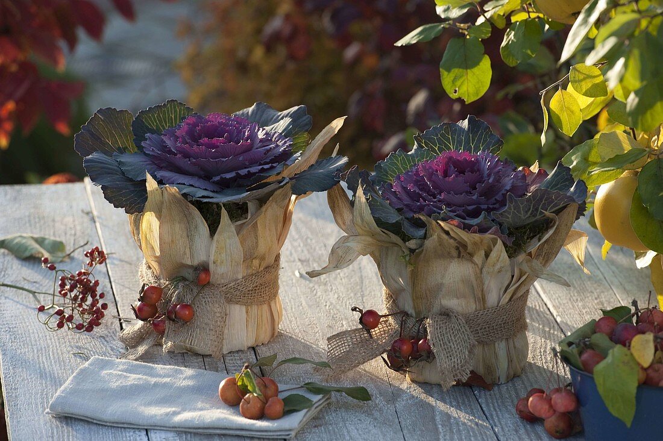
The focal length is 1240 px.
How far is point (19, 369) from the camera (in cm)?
109.7
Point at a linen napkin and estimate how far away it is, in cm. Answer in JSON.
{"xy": [166, 400], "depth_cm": 102.8}
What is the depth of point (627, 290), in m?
1.266
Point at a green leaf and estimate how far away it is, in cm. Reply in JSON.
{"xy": [618, 382], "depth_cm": 91.4}
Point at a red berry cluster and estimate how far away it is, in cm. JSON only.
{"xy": [75, 296], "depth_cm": 115.7}
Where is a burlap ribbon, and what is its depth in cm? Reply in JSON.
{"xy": [440, 335], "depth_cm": 103.1}
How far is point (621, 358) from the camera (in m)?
0.920
